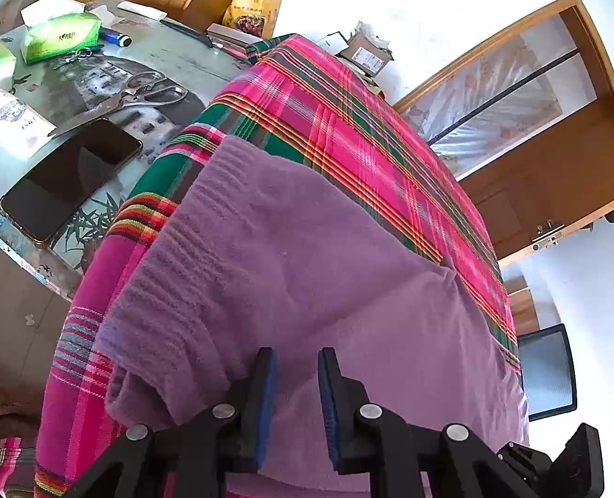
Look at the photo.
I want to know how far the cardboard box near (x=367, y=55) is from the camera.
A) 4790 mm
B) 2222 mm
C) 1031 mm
C)
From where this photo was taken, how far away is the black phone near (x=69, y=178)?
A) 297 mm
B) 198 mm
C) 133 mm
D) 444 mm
B)
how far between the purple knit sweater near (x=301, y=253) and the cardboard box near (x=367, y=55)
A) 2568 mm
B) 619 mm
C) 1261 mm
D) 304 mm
C)
